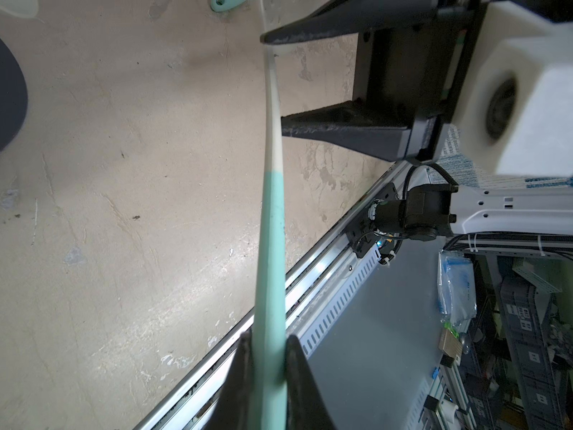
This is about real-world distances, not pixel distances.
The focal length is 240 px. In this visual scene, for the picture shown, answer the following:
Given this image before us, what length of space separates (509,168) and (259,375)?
0.111 metres

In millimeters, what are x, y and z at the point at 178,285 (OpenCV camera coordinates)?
(-129, 78, 279)

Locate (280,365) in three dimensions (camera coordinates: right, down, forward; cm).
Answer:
(-0.2, 4.7, 8.2)

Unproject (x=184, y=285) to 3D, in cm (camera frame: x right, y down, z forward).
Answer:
(-12.4, 7.9, 28.2)

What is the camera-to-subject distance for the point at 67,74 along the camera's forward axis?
0.714ft

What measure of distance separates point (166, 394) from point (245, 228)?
20.1 centimetres

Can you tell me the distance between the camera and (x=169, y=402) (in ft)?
0.873

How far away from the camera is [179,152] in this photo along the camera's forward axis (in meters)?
0.283

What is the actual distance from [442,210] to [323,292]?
0.235 m

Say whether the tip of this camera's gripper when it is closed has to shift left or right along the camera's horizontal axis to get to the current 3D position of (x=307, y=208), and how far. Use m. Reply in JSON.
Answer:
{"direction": "right", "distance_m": 0.040}

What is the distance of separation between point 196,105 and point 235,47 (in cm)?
11.0

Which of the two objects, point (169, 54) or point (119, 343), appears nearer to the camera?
point (119, 343)

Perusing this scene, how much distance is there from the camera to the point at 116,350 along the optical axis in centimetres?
23.9

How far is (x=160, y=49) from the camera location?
0.893 feet

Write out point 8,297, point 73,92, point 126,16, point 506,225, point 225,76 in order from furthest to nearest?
point 506,225 > point 225,76 > point 126,16 > point 73,92 > point 8,297

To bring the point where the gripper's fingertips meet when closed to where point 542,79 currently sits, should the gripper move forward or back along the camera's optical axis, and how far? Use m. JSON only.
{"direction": "back", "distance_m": 0.020}

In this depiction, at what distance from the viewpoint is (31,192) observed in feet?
0.658

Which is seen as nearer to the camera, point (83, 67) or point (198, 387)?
point (83, 67)

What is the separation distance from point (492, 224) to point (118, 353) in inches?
20.37

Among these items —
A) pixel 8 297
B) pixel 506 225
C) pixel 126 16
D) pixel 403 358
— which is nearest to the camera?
pixel 8 297

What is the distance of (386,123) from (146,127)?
25.0cm

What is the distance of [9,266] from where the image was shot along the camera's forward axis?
0.191 m

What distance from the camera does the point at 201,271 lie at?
0.296 metres

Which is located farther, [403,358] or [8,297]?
[403,358]

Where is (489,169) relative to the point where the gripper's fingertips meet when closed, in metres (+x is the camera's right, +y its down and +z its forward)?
(0.086, -0.065, 0.004)

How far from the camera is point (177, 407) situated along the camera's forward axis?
0.272 m

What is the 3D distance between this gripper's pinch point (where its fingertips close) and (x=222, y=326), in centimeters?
24.4
